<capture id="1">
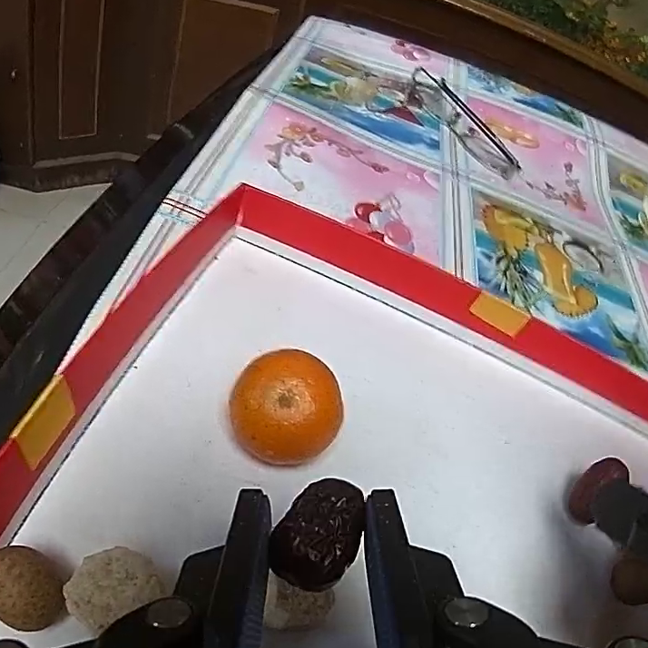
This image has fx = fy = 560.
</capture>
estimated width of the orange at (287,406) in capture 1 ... 3cm.
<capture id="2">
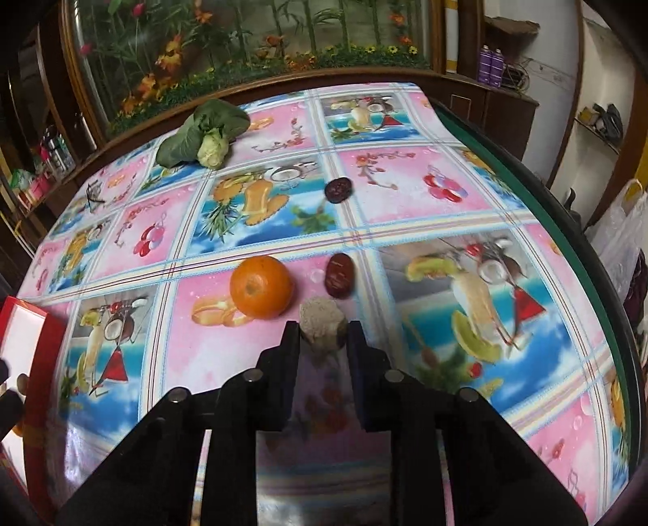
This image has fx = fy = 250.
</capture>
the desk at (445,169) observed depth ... 22cm.
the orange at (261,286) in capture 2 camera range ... 12cm.
